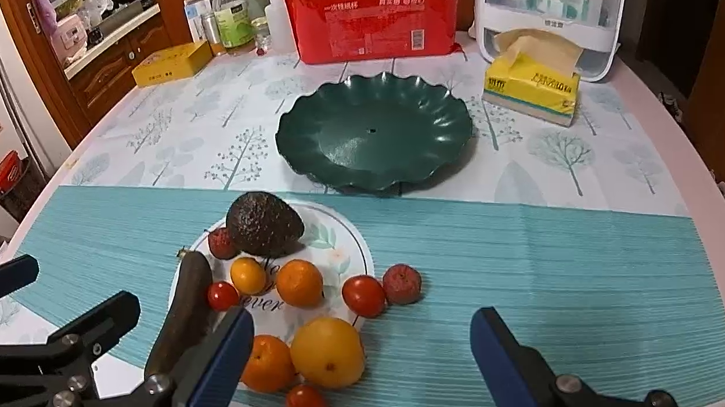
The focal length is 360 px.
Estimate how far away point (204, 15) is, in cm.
65.3
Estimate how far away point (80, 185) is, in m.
0.463
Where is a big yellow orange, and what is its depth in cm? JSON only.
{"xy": [326, 350], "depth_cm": 22.5}
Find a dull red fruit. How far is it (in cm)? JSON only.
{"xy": [400, 279], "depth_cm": 27.6}
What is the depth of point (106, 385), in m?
0.250
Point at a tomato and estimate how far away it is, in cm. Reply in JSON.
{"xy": [361, 293], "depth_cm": 27.2}
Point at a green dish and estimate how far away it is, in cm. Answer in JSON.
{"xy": [384, 130], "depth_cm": 43.7}
